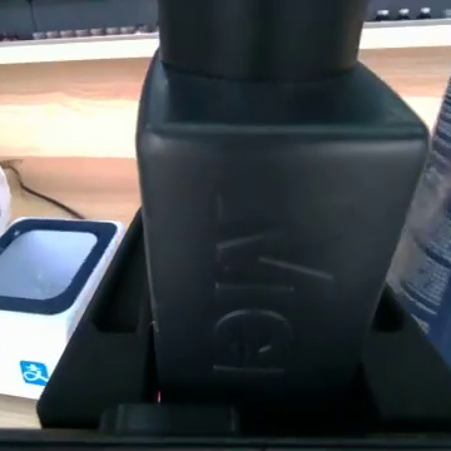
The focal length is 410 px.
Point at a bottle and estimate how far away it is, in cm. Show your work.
Pixel: (282, 139)
Endpoints: (143, 203), (409, 203)
Size in pixels = 409 - 143 = 266 px
Actual size ≈ 3.5 cm
Depth = focal length * actual size / size in pixels = 410 * 3.5 / 266 = 5.4 cm
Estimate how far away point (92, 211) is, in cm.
46.9
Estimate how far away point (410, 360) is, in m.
0.07
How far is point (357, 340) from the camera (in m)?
0.07
